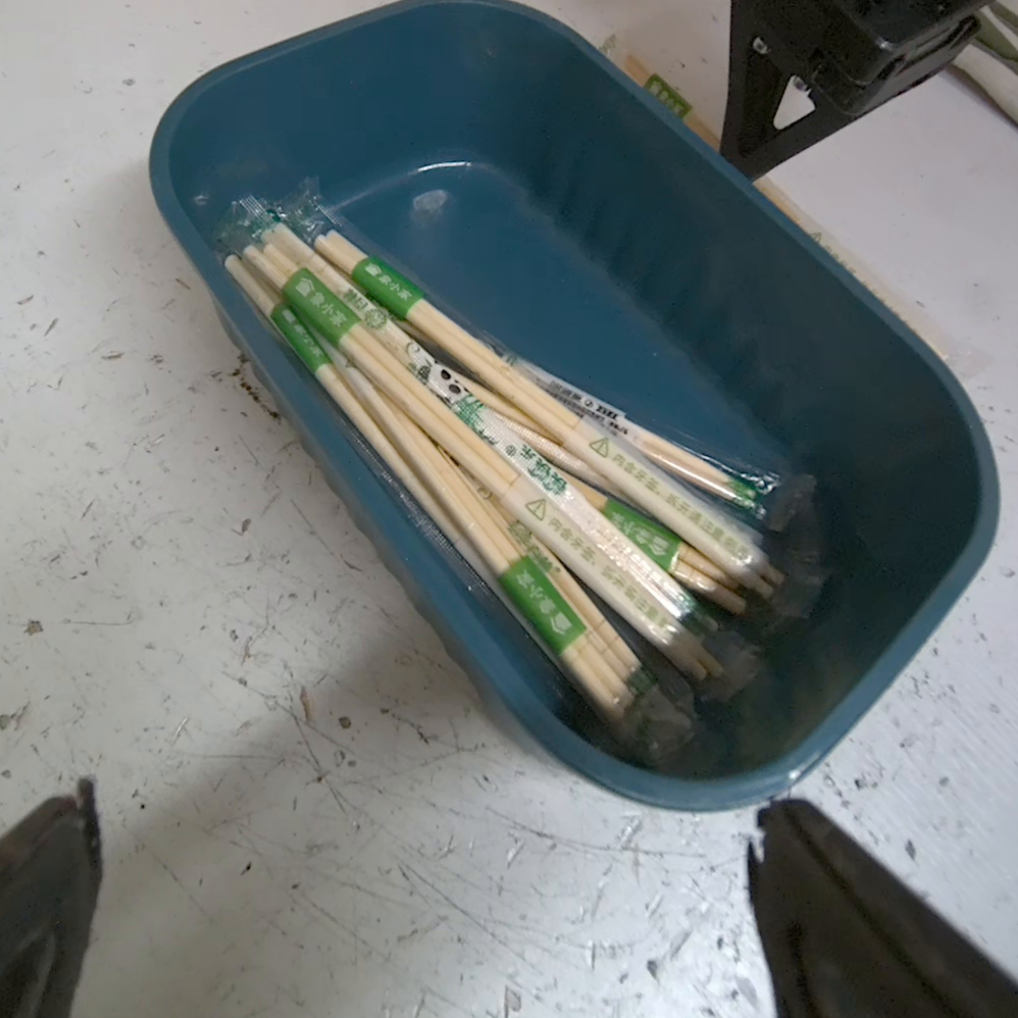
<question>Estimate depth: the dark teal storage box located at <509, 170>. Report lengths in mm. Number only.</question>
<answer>310</answer>
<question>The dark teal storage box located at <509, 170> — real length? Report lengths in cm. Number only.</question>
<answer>26.3</answer>
